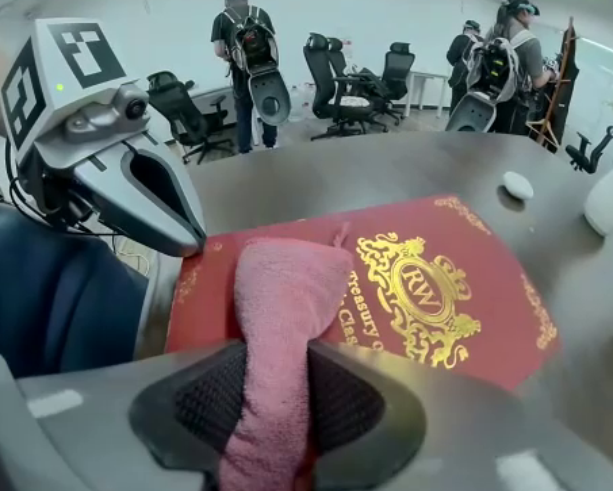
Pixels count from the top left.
How much further from the lens than point x=320, y=426 is point x=195, y=242? Reply in plain English. Answer: Seen from the camera, point x=195, y=242 lies further off than point x=320, y=426 by about 5.5 centimetres.
Which has the larger distance to the camera, point x=278, y=415 or point x=407, y=103? Reply in plain English. Answer: Between point x=278, y=415 and point x=407, y=103, the object deeper in the scene is point x=407, y=103.
From the camera's point of view, is the pink cloth @ x=279, y=300 more than 5.2 centimetres away? True or false? Answer: True.
I'd like the distance from the camera to point x=291, y=130. Reply in plain English. Answer: Point x=291, y=130 is at a depth of 242.5 centimetres.
